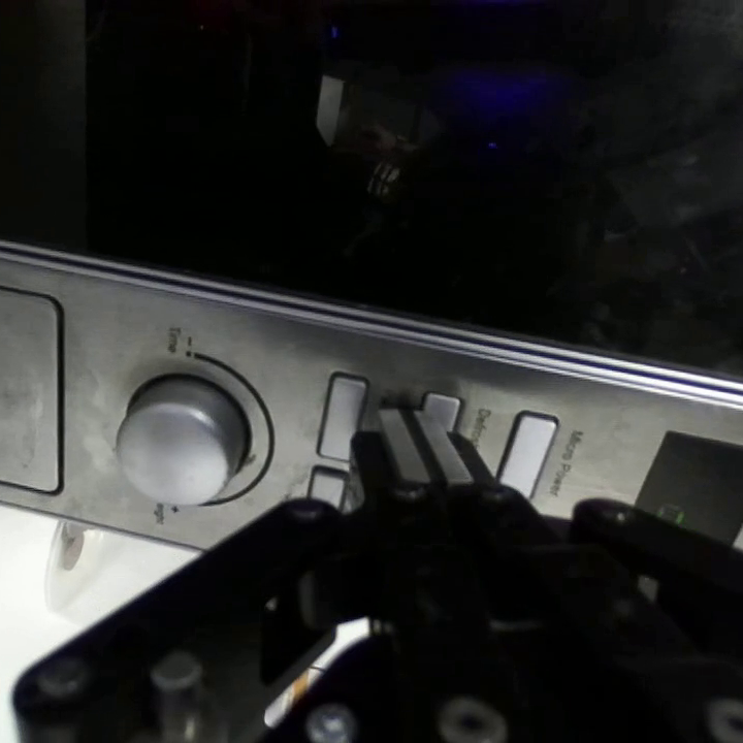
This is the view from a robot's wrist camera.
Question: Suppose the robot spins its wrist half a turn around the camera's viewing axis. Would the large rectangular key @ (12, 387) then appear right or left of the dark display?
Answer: right

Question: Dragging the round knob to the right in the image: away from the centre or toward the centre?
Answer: toward the centre

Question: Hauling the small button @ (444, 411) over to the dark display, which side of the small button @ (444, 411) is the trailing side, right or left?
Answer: left

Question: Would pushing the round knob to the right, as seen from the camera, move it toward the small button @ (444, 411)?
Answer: yes

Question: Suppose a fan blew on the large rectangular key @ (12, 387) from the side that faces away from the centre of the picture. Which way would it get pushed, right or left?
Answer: right

